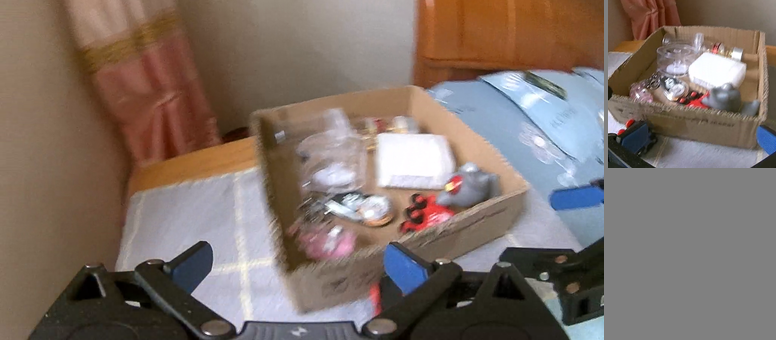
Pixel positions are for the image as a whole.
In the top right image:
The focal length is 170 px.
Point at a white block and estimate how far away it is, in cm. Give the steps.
Position in the image: (717, 69)
Endpoints: (690, 65), (742, 81)
Span in pixels = sqrt((742 - 690)**2 + (81 - 65)**2) = 54 px
Physical span ~ 9.4 cm
Depth = focal length * physical span / span in pixels = 170 * 9.4 / 54 = 29.6 cm
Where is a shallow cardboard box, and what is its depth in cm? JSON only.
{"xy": [690, 123], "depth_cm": 21.6}
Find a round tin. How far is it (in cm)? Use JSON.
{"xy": [674, 90], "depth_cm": 30.1}
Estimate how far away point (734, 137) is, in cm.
21.5
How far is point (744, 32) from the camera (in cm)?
36.7
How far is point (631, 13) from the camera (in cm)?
69.4
